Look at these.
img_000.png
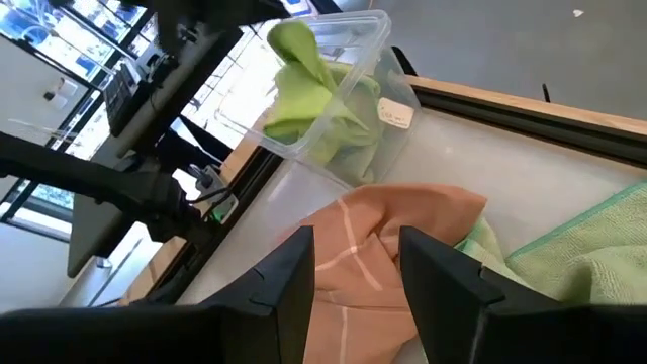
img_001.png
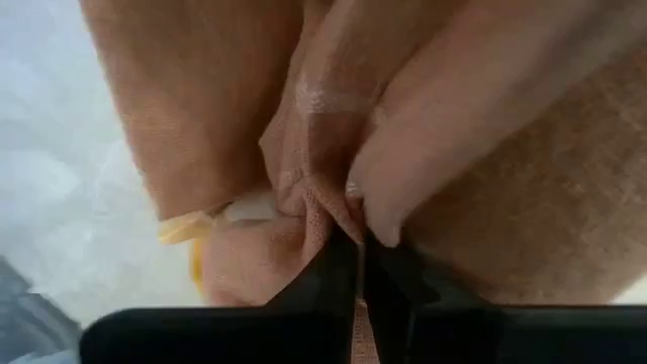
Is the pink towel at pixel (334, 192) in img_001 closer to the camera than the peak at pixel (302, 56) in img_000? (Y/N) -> Y
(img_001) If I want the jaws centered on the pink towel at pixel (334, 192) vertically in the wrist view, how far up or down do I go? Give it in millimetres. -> 20 up
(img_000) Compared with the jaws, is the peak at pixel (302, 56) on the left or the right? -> left
